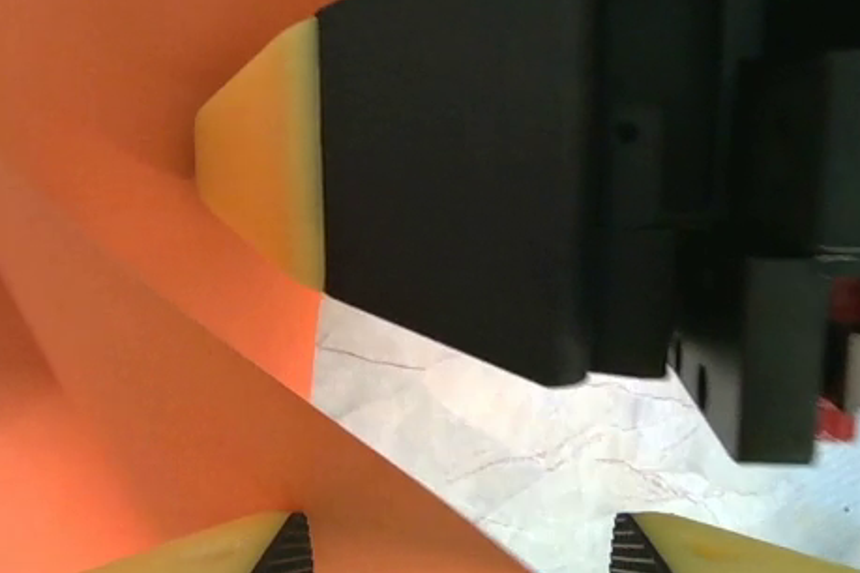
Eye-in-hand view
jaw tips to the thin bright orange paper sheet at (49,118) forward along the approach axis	4 cm
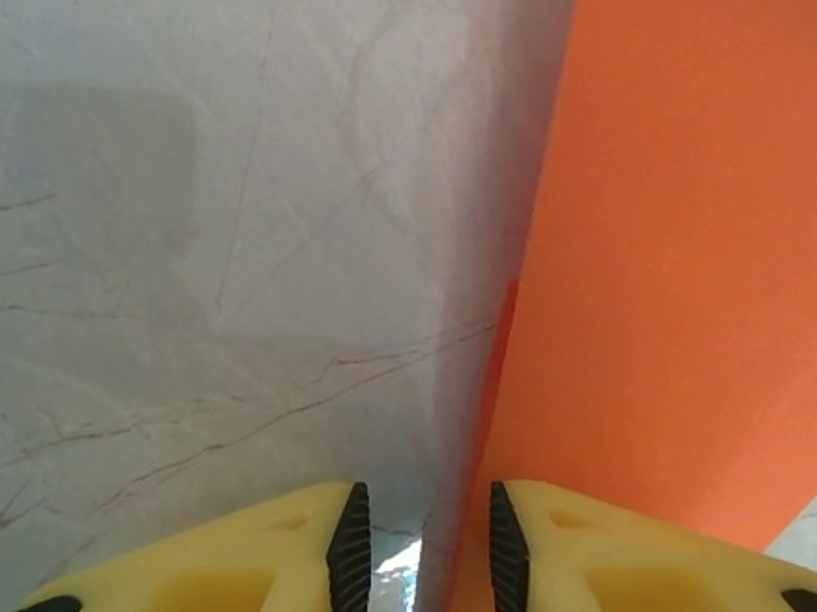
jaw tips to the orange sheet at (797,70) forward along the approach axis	3 cm
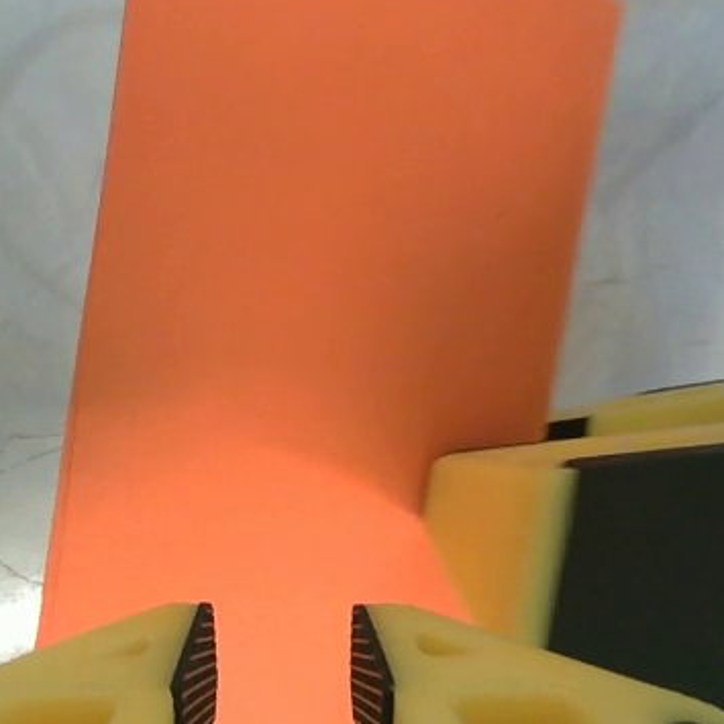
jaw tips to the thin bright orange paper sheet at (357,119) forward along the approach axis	7 cm
